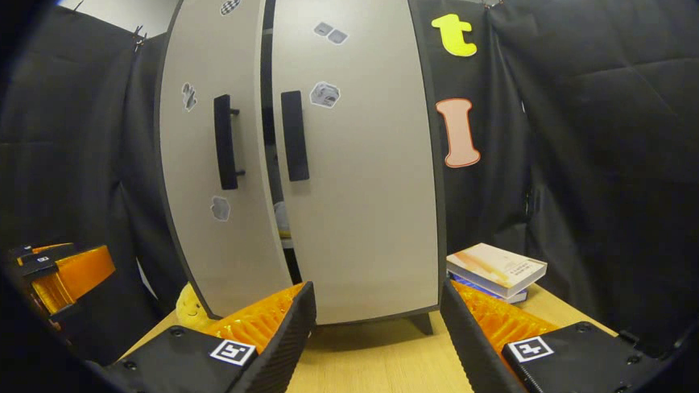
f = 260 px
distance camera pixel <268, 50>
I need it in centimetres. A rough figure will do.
32 centimetres
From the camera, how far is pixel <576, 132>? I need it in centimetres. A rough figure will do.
61 centimetres
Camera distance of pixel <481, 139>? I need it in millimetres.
933 millimetres
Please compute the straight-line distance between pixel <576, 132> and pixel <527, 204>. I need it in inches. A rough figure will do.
17 inches
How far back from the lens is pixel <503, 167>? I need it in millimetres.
943 millimetres
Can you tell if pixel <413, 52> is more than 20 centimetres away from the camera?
Yes
